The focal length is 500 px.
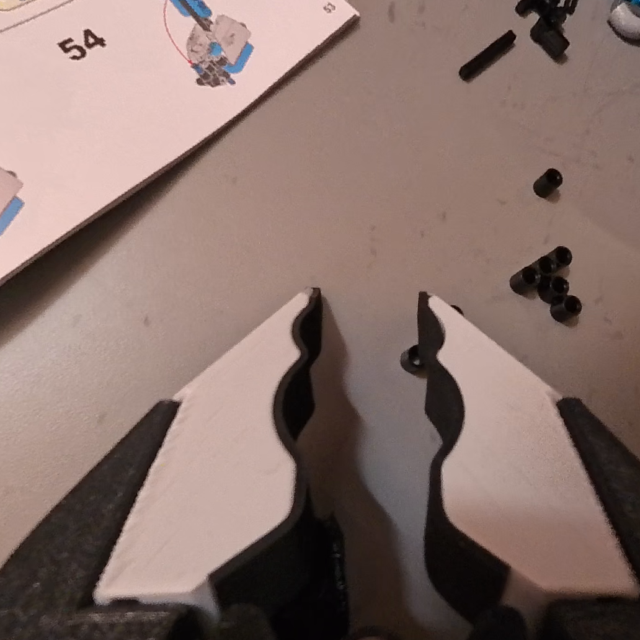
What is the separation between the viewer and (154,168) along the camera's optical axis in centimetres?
15.5

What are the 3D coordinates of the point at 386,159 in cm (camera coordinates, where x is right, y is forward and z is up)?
(2.5, 17.4, 5.5)

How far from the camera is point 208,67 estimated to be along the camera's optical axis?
6.68 inches

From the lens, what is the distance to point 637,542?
6.2cm

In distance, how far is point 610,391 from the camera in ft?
0.536

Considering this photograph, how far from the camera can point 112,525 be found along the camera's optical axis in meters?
0.073

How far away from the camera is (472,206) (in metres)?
0.174

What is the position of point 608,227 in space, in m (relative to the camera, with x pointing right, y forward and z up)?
(0.112, 0.181, 0.035)

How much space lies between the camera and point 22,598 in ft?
0.212

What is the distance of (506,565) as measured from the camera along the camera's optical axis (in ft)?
0.201

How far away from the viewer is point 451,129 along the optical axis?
7.14 inches

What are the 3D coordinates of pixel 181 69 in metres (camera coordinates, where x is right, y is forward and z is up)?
(-0.041, 0.167, 0.077)
